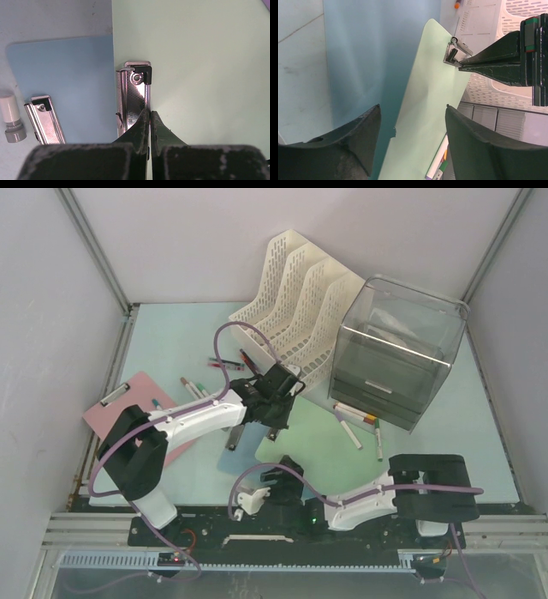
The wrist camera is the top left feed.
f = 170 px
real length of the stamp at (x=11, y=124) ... 6 cm.
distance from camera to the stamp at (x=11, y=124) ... 19 cm.
